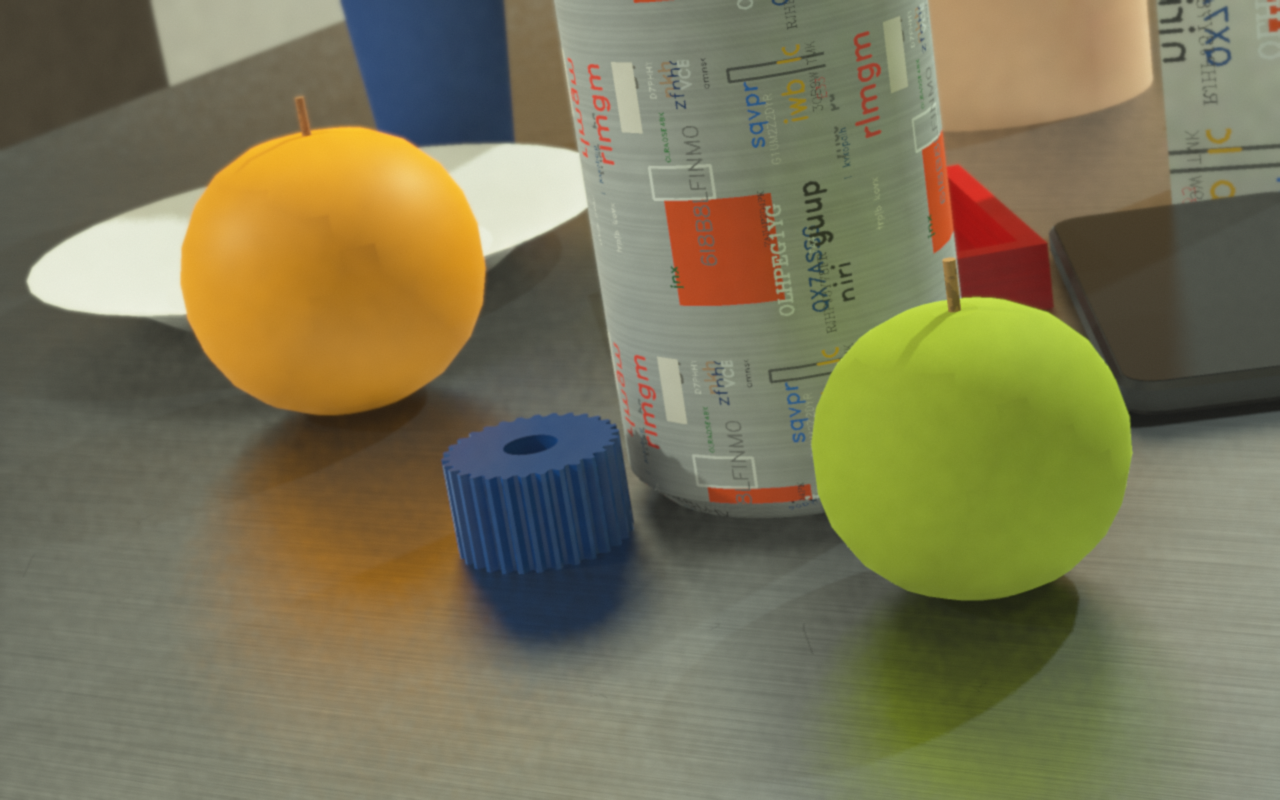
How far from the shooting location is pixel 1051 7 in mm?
800

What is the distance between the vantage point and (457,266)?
1.959 ft

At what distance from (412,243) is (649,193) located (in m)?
0.118

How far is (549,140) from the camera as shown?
0.907 metres

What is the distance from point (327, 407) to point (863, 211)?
0.181 metres

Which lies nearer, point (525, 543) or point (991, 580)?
point (991, 580)

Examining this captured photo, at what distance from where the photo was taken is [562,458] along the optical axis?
1.630 ft

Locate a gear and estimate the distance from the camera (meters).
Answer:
(538,492), 0.493 meters

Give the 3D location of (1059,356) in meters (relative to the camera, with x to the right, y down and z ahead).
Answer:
(0.078, -0.008, 0.429)

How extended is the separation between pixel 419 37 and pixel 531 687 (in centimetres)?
44.2

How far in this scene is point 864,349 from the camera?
17.35 inches

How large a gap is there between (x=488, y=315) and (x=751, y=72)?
236mm

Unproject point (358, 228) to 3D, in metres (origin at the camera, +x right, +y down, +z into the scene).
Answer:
(-0.071, -0.043, 0.580)

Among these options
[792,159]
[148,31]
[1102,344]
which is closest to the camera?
[792,159]

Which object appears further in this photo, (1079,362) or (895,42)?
(895,42)

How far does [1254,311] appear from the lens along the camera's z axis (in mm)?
562

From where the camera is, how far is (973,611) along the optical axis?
44.6 centimetres

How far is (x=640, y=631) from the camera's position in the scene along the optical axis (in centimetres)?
46.1
